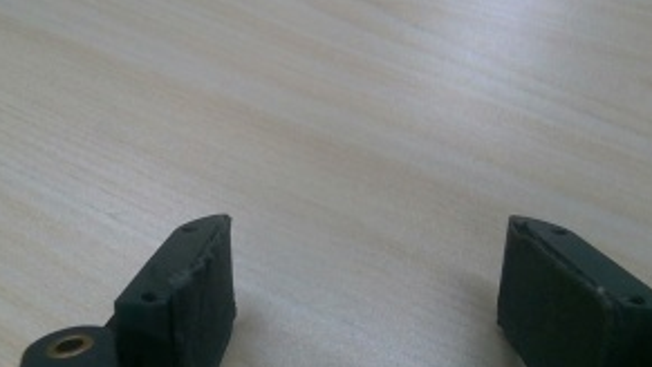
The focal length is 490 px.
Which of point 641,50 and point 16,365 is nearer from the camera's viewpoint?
point 16,365

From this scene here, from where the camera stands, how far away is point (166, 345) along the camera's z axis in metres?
0.064

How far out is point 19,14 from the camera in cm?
17.1

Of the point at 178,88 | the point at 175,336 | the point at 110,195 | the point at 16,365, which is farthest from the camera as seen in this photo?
the point at 178,88

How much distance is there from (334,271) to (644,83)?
0.372 feet

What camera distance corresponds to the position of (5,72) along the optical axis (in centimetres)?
15.4

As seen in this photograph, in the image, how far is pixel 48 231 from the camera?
0.122m

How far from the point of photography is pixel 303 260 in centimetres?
11.7

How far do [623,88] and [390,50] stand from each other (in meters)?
0.071

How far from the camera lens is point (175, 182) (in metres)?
0.130

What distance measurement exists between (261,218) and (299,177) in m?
0.016

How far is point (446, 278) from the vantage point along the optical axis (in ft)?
0.375

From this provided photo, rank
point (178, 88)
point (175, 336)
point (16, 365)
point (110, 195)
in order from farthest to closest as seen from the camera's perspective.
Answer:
point (178, 88), point (110, 195), point (16, 365), point (175, 336)

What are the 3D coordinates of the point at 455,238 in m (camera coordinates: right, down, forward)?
(0.032, 0.014, 0.120)

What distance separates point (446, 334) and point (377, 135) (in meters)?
0.059

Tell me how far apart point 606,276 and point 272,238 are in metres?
0.074

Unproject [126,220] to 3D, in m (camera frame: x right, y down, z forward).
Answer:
(-0.051, 0.010, 0.124)

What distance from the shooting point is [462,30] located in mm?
165

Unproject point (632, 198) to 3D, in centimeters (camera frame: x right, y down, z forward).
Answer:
(8.0, 0.4, 12.7)

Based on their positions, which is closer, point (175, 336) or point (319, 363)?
point (175, 336)

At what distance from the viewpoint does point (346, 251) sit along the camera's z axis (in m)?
0.118

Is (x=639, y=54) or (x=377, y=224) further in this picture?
(x=639, y=54)

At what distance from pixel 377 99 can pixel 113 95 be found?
0.080 metres
